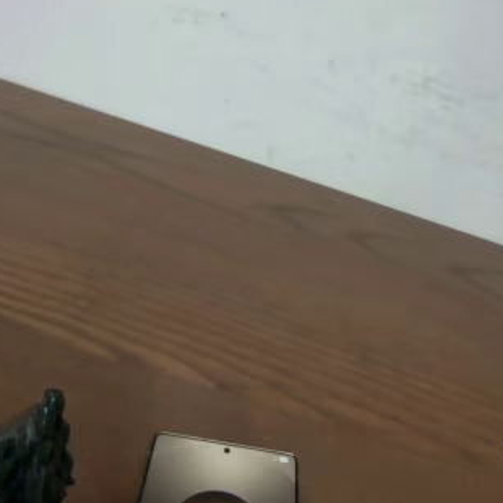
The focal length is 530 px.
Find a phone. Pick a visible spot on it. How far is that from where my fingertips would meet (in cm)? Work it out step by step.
Where the fingertips would meet: pixel (300, 435), depth ≈ 9.5 cm
Phone: pixel (221, 485), depth ≈ 25.5 cm
Forward = object depth - fingertip depth = 25.5 - 9.5 = 16.0 cm
Right of the fingertips ≈ -4.0 cm
Down from the fingertips ≈ 8.1 cm
Total distance = √(forward² + right² + down²) = √(16.0² + (-4.0)² + 8.1²) = 18.4 cm
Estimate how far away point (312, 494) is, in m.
0.279
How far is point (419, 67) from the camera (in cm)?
55.0
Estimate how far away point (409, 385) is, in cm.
37.5
